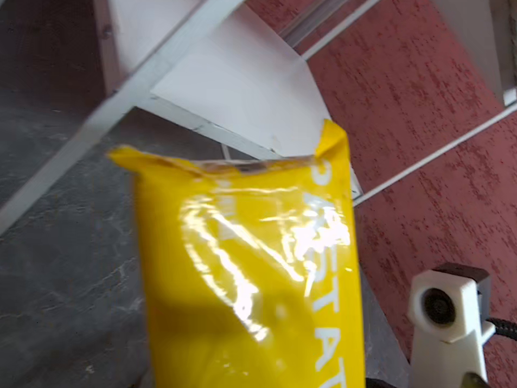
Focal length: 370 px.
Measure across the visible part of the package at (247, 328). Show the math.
Actual span ≈ 7.7 cm
Endpoints: (148, 341), (360, 314)
Span in the image = √((360 − 148)² + (341 − 314)²) = 214 px
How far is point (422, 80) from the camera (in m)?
0.76
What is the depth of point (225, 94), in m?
0.25
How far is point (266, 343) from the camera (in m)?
0.11
